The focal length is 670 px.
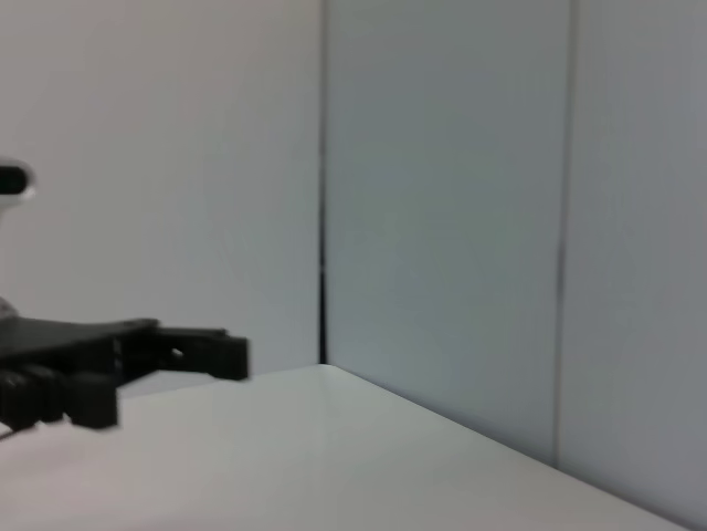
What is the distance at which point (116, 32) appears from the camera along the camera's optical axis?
2.399 feet

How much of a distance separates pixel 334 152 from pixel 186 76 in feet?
0.682

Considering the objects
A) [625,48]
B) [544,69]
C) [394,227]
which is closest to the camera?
[625,48]

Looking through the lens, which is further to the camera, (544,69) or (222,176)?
(222,176)

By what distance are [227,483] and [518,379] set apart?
0.945 ft

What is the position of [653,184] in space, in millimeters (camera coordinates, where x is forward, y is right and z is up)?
(516, 223, 63)

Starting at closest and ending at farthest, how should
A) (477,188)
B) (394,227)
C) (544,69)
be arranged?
(544,69), (477,188), (394,227)

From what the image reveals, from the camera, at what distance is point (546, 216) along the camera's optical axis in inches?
23.76

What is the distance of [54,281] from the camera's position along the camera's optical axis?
736mm

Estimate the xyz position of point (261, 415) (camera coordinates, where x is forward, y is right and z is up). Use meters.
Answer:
(0.742, -0.110, -0.164)

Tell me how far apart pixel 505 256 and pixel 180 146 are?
0.400 m

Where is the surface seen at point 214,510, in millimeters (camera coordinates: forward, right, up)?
(531, -115, -192)

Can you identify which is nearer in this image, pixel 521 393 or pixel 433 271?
pixel 521 393

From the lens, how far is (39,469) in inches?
23.85

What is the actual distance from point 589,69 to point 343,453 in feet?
1.332

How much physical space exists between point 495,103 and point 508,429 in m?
0.320

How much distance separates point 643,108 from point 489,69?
0.170m

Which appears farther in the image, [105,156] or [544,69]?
[105,156]

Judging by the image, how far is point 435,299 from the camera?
74.1cm

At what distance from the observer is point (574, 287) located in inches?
23.04

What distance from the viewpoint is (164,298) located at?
806 millimetres

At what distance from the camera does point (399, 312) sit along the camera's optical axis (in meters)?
0.798

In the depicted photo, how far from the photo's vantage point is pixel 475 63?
656 millimetres
